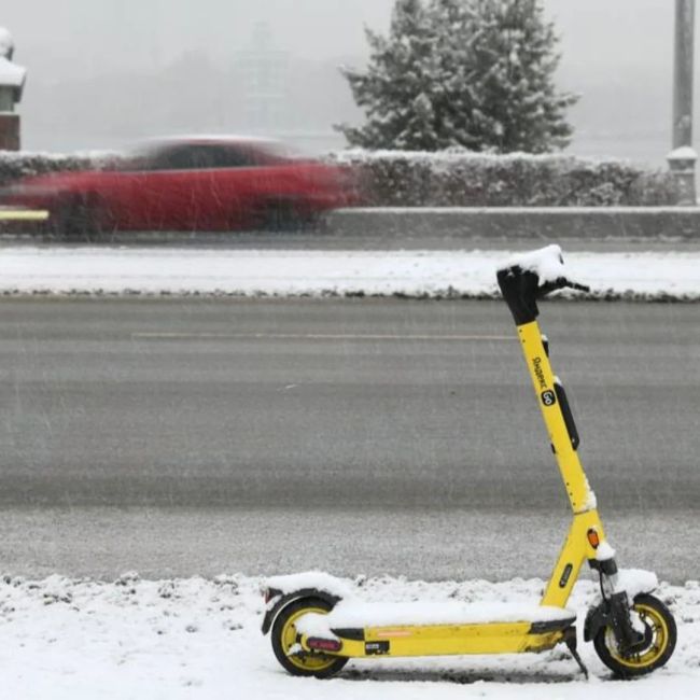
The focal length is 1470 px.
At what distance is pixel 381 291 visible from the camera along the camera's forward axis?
51.8 feet

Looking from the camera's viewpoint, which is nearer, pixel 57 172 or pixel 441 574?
pixel 441 574

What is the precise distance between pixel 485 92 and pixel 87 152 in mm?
16837

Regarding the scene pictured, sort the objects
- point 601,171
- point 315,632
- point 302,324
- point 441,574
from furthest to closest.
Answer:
point 601,171
point 302,324
point 441,574
point 315,632

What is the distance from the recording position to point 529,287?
4230 millimetres

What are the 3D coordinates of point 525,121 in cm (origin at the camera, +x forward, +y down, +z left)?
(4141, -643, -492)

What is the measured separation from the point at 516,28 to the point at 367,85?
4.52 metres

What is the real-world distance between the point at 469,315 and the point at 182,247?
7.96 meters

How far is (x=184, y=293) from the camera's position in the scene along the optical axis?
1592 cm

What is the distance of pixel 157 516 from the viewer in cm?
655

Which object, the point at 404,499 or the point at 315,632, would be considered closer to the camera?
the point at 315,632

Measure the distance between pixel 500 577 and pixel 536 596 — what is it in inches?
18.1

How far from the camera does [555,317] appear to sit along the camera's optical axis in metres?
14.0

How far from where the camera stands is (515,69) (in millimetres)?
40844

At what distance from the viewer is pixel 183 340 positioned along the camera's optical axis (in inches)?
483

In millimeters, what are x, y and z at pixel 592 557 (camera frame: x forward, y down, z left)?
(4242, 597, -699)

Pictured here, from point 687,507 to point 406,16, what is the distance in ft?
117

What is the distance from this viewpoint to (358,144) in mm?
41875

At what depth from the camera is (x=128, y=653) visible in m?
4.44

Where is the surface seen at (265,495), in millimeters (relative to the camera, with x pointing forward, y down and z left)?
(6914, 685, 397)

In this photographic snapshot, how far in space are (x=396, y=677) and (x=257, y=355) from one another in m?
7.25

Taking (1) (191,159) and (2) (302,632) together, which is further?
(1) (191,159)

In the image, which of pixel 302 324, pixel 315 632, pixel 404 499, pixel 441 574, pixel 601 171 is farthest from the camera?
pixel 601 171
